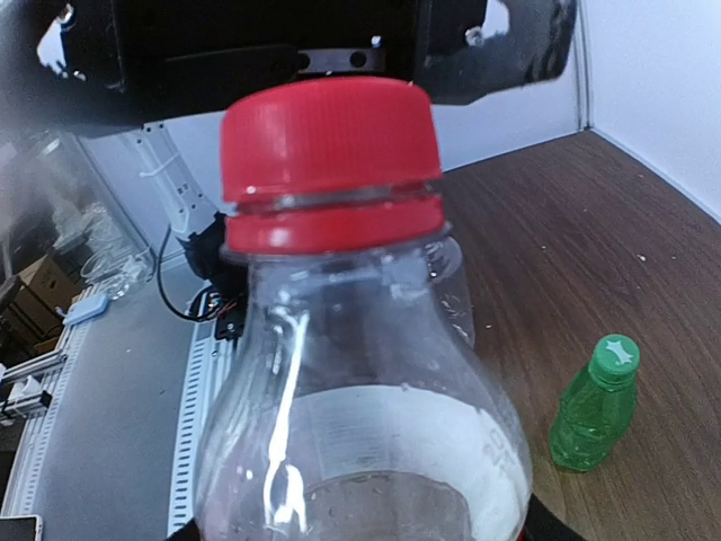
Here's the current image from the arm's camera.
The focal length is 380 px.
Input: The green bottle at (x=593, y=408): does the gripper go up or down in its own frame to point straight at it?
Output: down
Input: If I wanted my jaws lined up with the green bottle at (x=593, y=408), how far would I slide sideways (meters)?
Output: right 0.148 m
